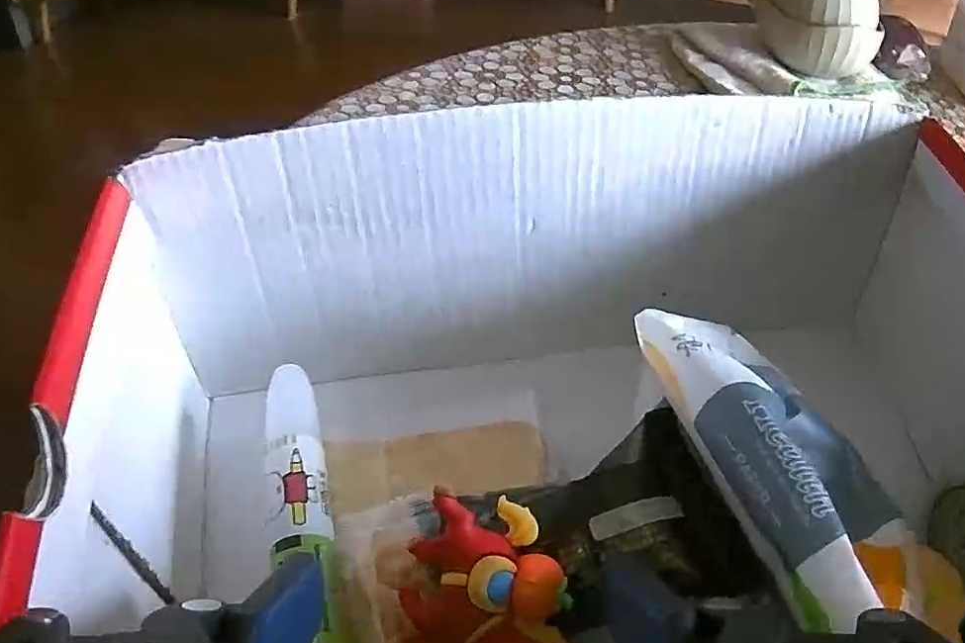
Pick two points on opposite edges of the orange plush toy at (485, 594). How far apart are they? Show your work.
Physical size ~ 3.8 cm
Opposite edges: (402, 606), (566, 584)
Apparent size = sqrt((566 - 402)**2 + (606 - 584)**2) = 165 px
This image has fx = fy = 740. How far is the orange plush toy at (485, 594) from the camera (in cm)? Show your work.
Distance from the camera = focal length * physical size / apparent size = 740 * 3.8 / 165 = 17.0 cm
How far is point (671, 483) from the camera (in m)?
0.179
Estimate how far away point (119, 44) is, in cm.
172.9
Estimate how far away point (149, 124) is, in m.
1.429
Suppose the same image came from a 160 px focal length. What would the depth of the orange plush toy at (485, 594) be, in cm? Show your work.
Distance from the camera = focal length * physical size / apparent size = 160 * 3.8 / 165 = 3.7 cm
